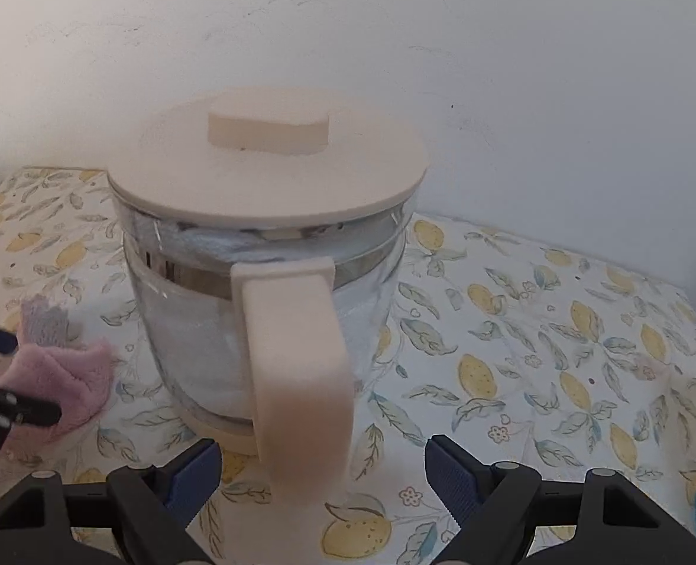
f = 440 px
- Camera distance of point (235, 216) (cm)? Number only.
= 15.0
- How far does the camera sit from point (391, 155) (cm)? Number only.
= 19.9
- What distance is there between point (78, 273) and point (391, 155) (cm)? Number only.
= 32.5
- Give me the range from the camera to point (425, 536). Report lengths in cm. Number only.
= 23.4
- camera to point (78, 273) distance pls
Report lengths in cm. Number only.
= 36.5
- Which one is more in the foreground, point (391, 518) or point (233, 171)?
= point (233, 171)
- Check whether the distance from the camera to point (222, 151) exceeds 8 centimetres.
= yes
